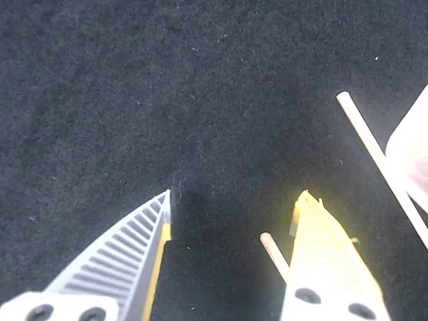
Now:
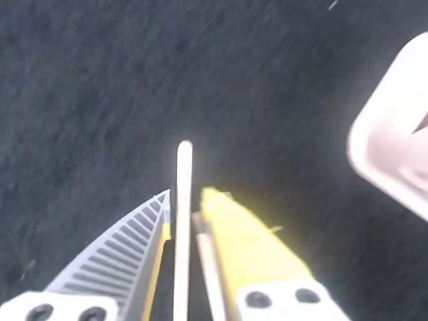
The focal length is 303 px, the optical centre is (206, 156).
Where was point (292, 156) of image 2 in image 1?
[344, 176]
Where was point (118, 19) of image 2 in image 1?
[219, 56]
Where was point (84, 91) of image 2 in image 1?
[187, 108]
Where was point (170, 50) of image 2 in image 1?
[254, 82]
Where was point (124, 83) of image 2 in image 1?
[218, 105]
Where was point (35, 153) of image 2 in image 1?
[142, 154]
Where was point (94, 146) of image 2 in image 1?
[189, 152]
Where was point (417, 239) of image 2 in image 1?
out of view
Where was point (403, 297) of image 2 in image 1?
out of view
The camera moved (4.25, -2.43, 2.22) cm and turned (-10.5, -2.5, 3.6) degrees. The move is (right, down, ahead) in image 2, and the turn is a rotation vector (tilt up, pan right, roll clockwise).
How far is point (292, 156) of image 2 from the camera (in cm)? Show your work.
Same point in image 1: (344, 176)
Lens distortion: small
With the camera's turn undone = (344, 176) rotated by (10.5, 2.5, -3.6) degrees = (361, 111)
Disparity in x = 361 - 292 = 69 px
Pixels from centre = 361 - 206 = 155 px
Depth = (focal length * move right - pixels from centre * move ahead) / disparity = (303 * 4.25 - 155 * 2.22) / 69 = (1287.75 - 344.1) / 69 = 943.65 / 69 = 13.7 cm
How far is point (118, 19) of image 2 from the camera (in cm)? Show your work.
Same point in image 1: (219, 56)
Lens distortion: small
With the camera's turn undone = (219, 56) rotated by (10.5, 2.5, -3.6) degrees = (225, -12)
Disparity in x = 225 - 118 = 107 px
Pixels from centre = 225 - 206 = 19 px
Depth = (focal length * move right - pixels from centre * move ahead) / disparity = (303 * 4.25 - 19 * 2.22) / 107 = (1287.75 - 42.18) / 107 = 1245.57 / 107 = 11.6 cm
